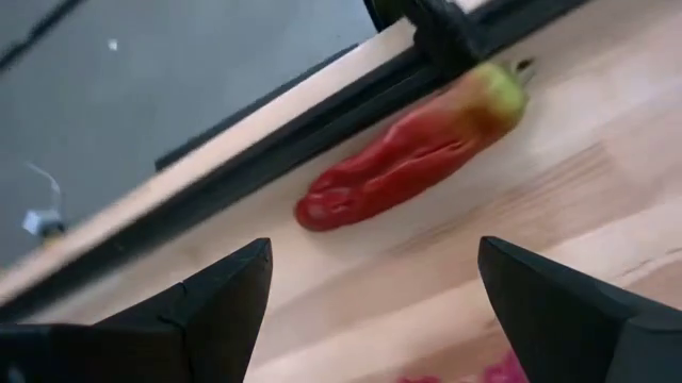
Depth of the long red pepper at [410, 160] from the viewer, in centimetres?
about 16.0 centimetres
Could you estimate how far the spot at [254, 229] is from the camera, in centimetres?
about 21.2 centimetres
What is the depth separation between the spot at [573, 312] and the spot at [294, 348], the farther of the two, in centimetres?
about 13.6 centimetres
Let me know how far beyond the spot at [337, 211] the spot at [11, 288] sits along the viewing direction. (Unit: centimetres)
about 7.7 centimetres
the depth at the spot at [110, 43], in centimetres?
about 136.7 centimetres
